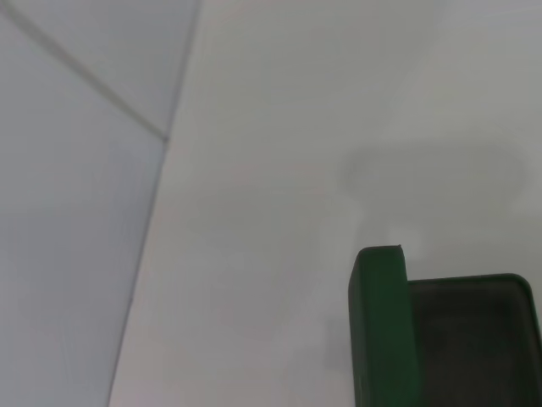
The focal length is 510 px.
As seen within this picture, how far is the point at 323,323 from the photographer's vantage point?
0.33 metres

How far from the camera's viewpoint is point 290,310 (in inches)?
13.53

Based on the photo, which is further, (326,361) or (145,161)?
(145,161)

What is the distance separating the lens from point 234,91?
0.46 metres

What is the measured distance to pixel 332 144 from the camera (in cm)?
38.5

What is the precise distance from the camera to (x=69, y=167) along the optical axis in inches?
14.55

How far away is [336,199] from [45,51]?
225 millimetres

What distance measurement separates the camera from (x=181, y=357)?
374 mm

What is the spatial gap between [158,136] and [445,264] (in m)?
0.27

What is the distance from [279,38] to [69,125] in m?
0.20

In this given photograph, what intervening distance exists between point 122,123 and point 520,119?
29.1cm

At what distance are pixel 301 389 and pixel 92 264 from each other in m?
0.18

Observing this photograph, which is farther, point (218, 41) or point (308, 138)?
point (218, 41)

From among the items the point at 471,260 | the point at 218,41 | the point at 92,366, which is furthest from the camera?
the point at 218,41

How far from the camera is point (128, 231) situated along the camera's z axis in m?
0.42

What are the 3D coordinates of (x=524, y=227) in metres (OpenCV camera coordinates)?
(0.147, 0.012, 0.296)

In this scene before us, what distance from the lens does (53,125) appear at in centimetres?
36.0

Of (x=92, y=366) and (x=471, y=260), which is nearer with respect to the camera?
(x=471, y=260)

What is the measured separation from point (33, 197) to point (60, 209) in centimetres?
2.3

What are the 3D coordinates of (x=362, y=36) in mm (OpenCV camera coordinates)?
(78, -136, 415)

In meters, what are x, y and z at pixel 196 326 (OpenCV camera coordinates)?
(-0.050, 0.088, 0.377)

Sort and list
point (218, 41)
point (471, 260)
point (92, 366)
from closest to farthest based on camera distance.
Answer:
point (471, 260)
point (92, 366)
point (218, 41)

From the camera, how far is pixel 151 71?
0.45 m
